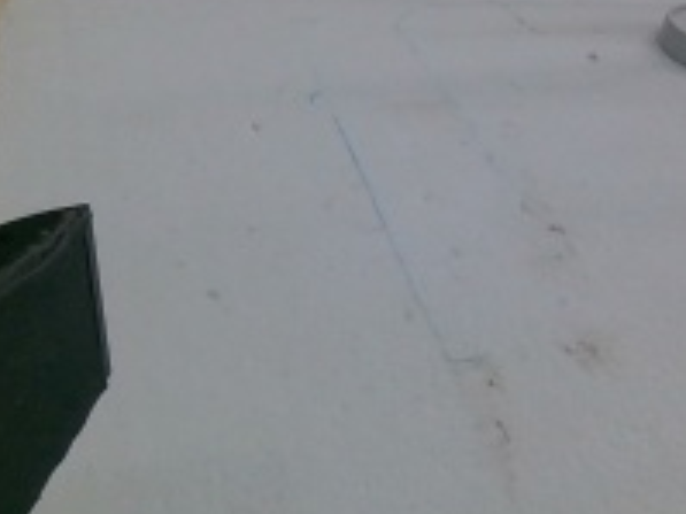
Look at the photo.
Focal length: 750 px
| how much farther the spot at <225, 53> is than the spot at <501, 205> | 0.063 m |
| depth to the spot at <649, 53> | 0.372 m |
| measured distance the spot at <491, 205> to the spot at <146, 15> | 0.196 m |
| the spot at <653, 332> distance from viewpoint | 0.232 m |
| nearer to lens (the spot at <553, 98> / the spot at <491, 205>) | The spot at <491, 205> |
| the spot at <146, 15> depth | 0.355 m |
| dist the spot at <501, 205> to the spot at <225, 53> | 0.146 m |
